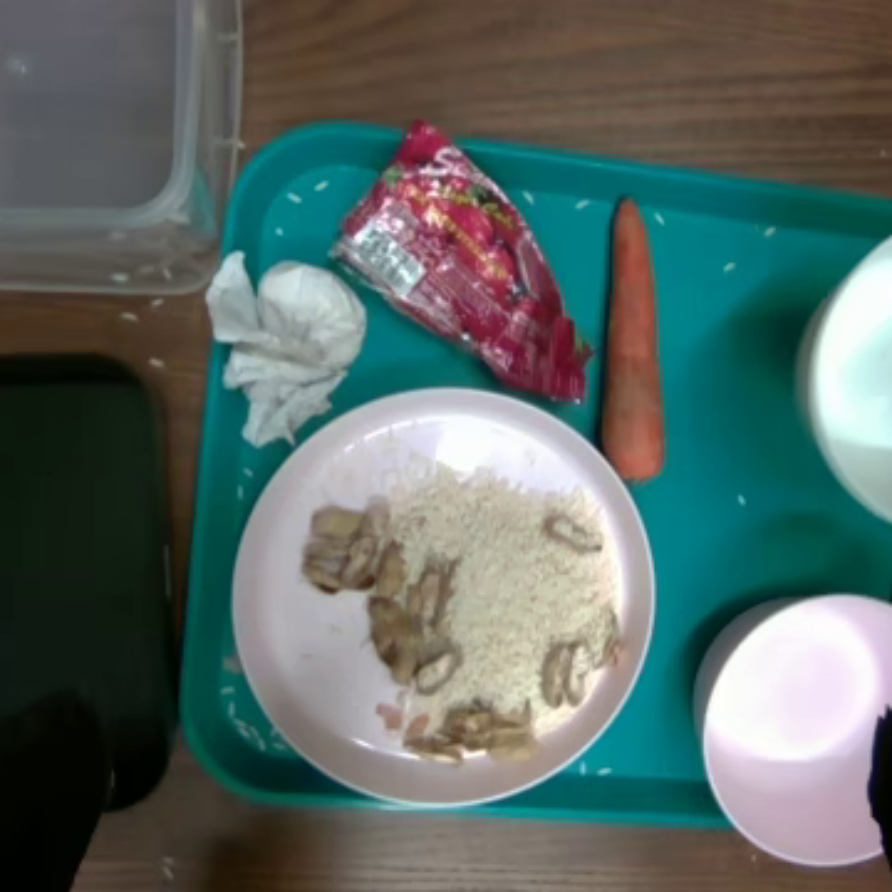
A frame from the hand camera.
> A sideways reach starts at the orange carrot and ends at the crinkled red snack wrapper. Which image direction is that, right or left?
left
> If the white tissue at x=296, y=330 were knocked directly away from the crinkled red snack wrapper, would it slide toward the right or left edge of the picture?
left
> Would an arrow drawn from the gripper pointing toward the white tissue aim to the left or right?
left
